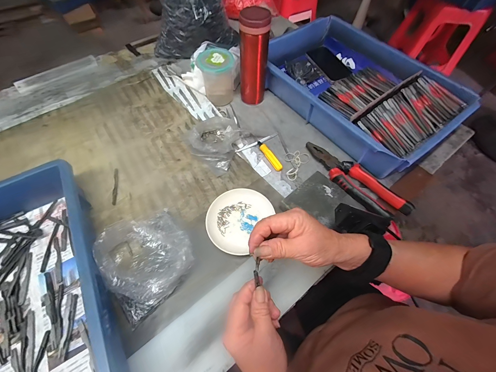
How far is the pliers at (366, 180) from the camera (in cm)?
44.6
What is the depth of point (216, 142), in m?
0.461
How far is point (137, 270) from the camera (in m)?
0.330
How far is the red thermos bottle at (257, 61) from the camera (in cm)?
50.6
